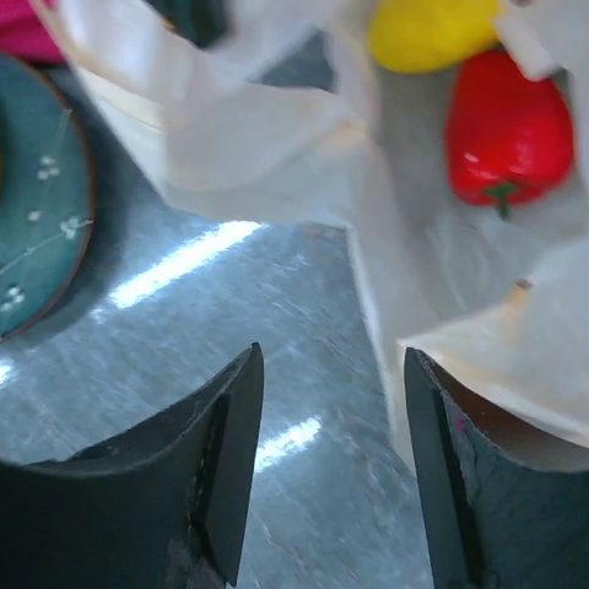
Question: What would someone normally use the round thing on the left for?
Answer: Serving or holding food

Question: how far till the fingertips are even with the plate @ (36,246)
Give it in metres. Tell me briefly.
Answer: Roughly 0.163 m.

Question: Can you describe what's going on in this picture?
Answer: A dark two-fingered gripper is pointing down at a shiny grey speckled surface. On the right, a crumpled white bag lies open with a red bell pepper and something yellow inside or beside it. On the left is part of a round teal plate with a brown rim and a pale floral pattern.

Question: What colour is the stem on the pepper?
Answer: Green

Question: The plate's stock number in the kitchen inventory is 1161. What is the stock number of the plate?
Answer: 1161

